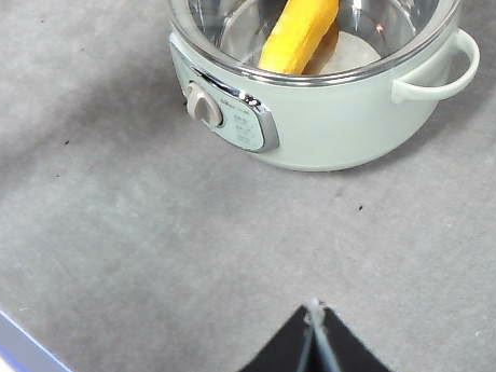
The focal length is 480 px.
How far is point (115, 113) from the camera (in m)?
0.50
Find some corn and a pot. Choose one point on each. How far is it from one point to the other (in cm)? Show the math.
Corn: pixel (299, 21), depth ≈ 42.0 cm
Pot: pixel (321, 118), depth ≈ 36.9 cm
Offset in the image plane ≈ 9.6 cm
Depth offset = 42.0 - 36.9 = 5.1 cm
Distance = sqrt(offset in the image plane^2 + depth offset^2) = sqrt(9.6^2 + 5.1^2) = 10.9 cm
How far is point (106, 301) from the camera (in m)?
0.42
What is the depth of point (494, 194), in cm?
44.5
